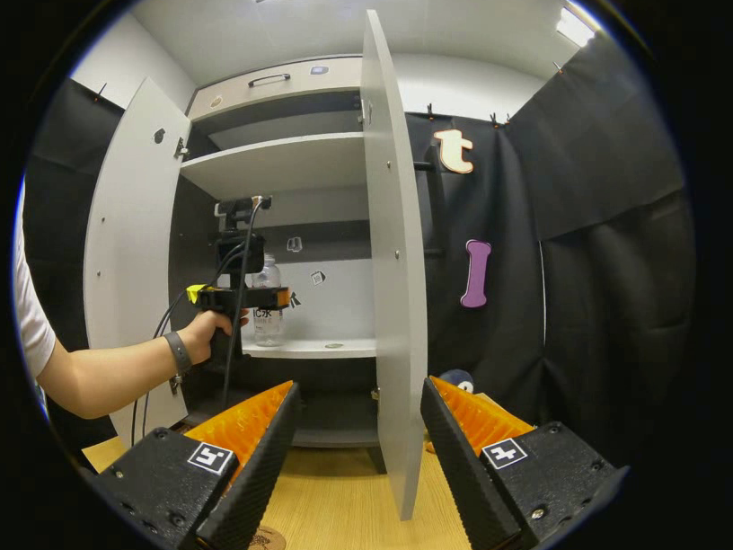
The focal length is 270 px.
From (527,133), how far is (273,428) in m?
1.321

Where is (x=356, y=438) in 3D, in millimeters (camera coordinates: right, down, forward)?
(-15, 345, 422)

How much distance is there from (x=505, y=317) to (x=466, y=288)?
22.0cm

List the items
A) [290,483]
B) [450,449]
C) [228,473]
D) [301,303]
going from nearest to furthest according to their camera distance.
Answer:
[228,473] → [450,449] → [290,483] → [301,303]

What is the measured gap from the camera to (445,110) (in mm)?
1030

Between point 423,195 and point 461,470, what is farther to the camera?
point 423,195

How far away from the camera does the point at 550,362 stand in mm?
867

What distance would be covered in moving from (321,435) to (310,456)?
0.128 meters

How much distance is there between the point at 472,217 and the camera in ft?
3.094

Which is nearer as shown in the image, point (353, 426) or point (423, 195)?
point (353, 426)

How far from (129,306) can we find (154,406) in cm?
24.9

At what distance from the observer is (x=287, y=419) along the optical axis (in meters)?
0.109

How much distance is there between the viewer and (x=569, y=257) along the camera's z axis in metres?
0.789

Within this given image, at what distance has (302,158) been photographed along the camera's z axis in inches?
22.37

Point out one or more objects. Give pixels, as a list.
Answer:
- wooden table [351, 529]

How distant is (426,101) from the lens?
1.042 meters

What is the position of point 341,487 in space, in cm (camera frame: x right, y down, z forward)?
(-4.0, 46.8, 36.1)

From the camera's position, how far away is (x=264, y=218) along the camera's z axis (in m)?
0.778
